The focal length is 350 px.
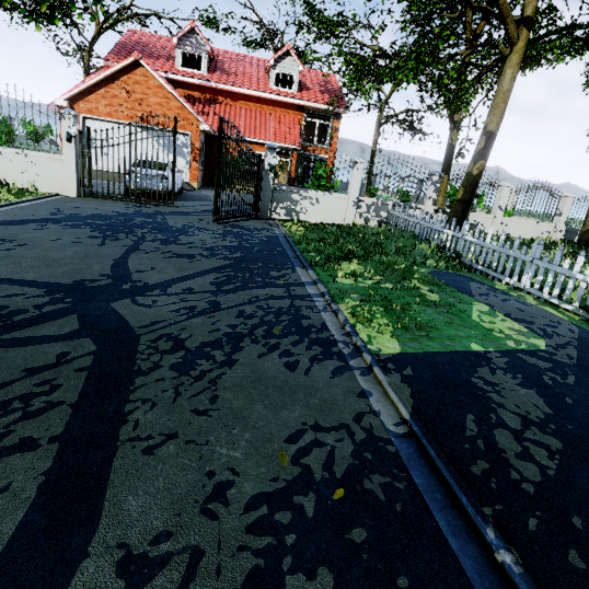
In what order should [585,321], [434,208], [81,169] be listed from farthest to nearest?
[434,208] > [81,169] > [585,321]

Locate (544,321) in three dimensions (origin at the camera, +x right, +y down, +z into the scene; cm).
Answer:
(411, 43, 557)

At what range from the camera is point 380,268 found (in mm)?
7493

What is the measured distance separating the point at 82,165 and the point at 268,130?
1400 cm

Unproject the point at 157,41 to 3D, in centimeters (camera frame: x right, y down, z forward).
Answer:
(-971, -1804, 2441)

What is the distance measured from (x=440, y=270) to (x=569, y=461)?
611 cm

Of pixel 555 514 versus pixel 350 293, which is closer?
pixel 555 514

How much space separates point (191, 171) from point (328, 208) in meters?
9.53

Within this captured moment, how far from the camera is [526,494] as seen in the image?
241 cm

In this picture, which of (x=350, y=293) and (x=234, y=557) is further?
(x=350, y=293)

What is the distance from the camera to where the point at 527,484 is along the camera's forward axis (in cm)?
249

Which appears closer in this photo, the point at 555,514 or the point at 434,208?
the point at 555,514

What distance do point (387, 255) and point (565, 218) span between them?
38.5 ft

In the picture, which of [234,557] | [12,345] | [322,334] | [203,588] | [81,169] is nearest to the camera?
[203,588]

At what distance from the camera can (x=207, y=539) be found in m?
1.95

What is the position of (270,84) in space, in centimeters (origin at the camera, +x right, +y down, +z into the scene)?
(-157, -1426, 2309)

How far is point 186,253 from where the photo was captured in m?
7.03

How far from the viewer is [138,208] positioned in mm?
11120

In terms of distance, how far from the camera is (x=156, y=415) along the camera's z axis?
275cm

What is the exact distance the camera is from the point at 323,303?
5.46 metres

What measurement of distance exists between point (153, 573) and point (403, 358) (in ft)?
9.91

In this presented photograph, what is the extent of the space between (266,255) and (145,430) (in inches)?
216

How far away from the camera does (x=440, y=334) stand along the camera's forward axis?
185 inches
